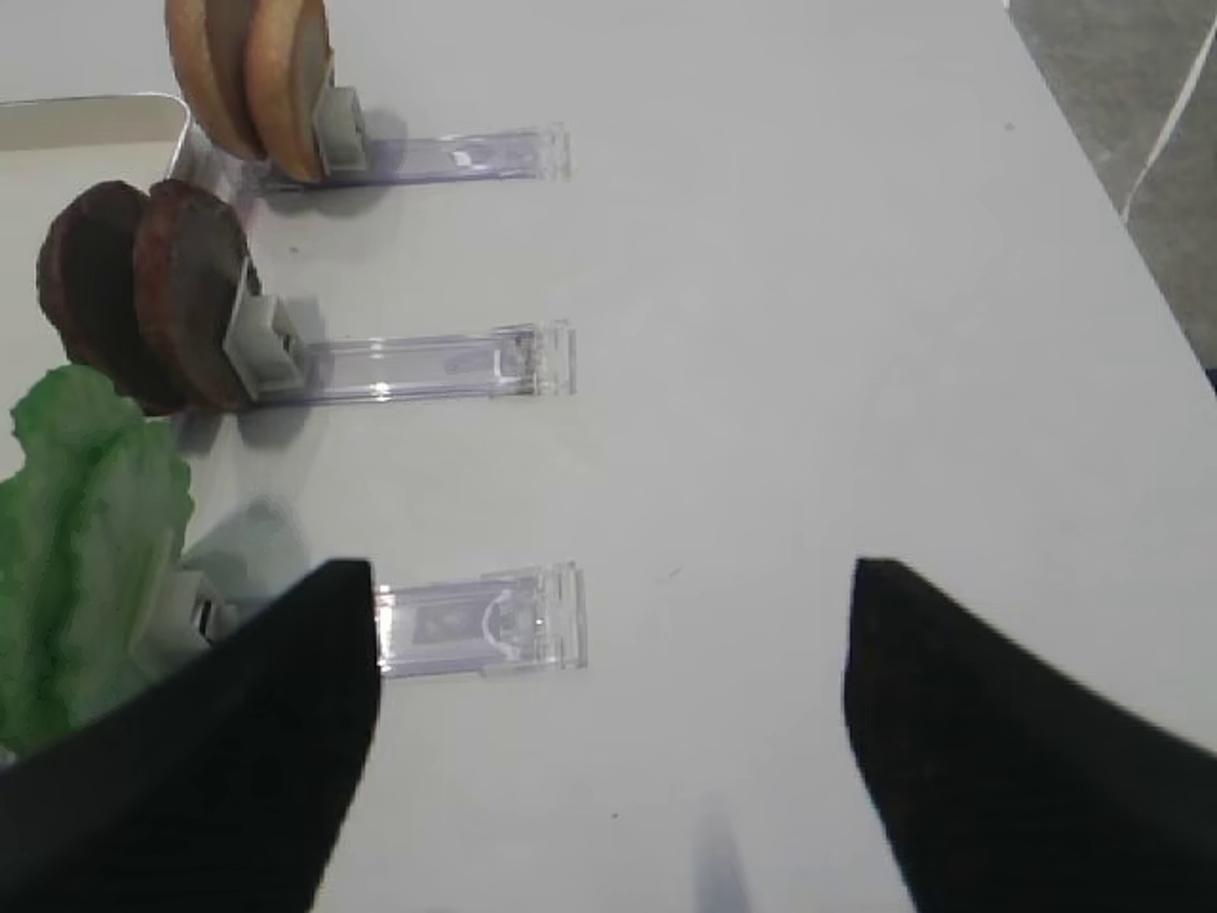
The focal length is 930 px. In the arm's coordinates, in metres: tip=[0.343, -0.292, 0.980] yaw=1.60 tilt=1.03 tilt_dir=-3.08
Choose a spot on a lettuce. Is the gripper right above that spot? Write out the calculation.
Lettuce: at (78, 516)
Spot straight below the gripper: (642, 903)
Offset right in the picture ≈ -0.135 m
Offset up in the picture ≈ 0.068 m
Picture right, in the arm's axes = (cos(yaw), sin(yaw)) = (cos(1.60), sin(1.60)) = (-0.029, 1.000)
Picture up, in the arm's axes = (-sin(yaw), cos(yaw)) = (-1.000, -0.029)
Move = offset right × picture right + offset up × picture up = -0.135 × (-0.029, 1.000) + 0.068 × (-1.000, -0.029) = (-0.064, -0.137) m
New position = tip + move = (0.343, -0.292) + (-0.064, -0.137) = (0.279, -0.429) m
Distance to move = √((-0.064)² + (-0.137)²) = 0.151 m
Lined up (within 0.02 m)? 0.151 ≥ 0.02, so no
